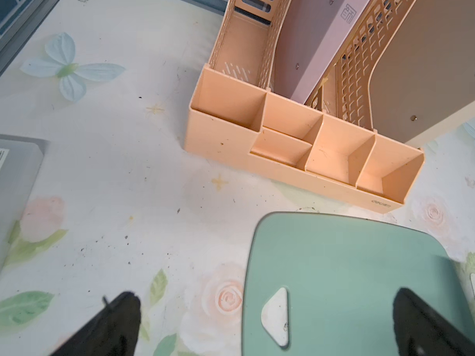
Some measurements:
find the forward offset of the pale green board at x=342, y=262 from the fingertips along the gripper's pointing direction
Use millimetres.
about 191 millimetres
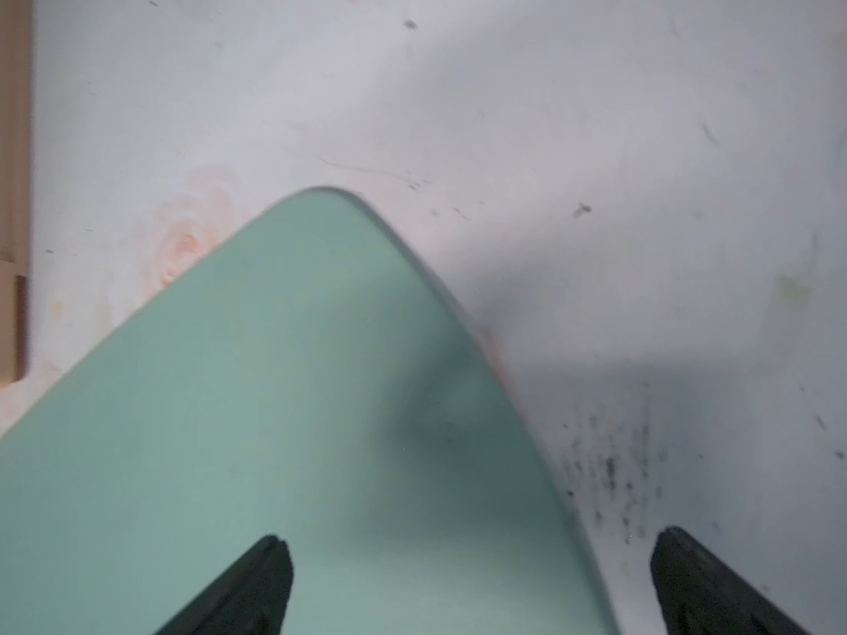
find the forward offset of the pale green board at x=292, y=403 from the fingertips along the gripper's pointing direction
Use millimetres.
about 61 millimetres
